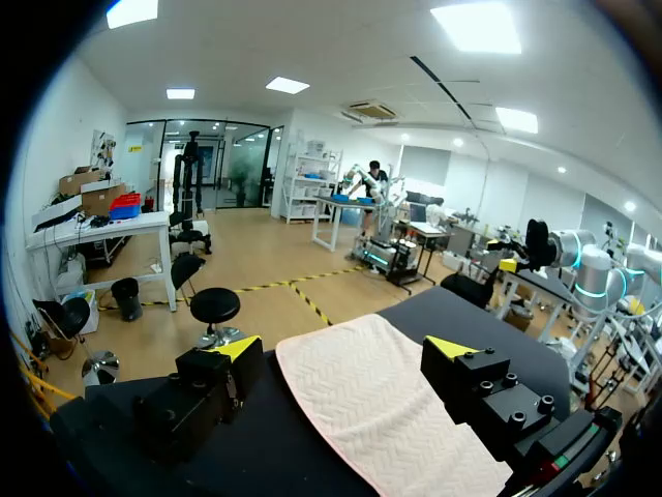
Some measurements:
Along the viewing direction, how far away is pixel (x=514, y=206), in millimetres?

Pixel (x=514, y=206) sits about 2800 millimetres away.

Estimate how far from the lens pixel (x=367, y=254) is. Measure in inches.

About 107 inches from the camera.

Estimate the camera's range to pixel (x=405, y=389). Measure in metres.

Pixel (x=405, y=389) sits about 0.35 metres away.

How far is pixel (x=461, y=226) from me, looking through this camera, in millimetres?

It's 3120 millimetres away.

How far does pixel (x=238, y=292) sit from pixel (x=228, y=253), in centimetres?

Best guess: 85 centimetres.

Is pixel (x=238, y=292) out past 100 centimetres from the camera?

Yes

